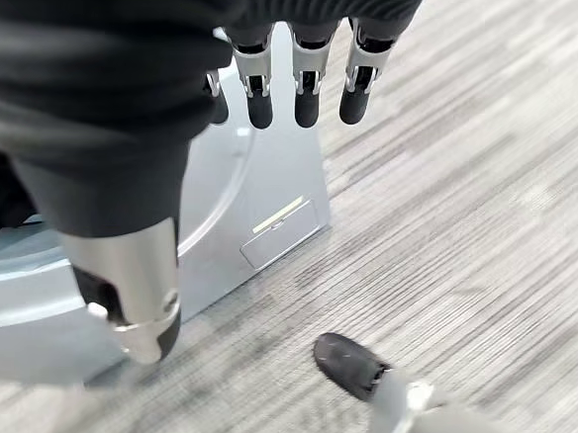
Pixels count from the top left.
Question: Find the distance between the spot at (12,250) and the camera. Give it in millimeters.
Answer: Approx. 292 mm.

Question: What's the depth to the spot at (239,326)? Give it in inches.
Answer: Approx. 19.0 in.

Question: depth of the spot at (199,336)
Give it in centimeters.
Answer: Approx. 48.3 cm.

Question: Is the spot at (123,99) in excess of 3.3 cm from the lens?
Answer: Yes.

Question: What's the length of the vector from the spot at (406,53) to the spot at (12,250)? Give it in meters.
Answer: Approx. 0.855 m.

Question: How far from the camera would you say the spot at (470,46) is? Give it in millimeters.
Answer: Approx. 759 mm.

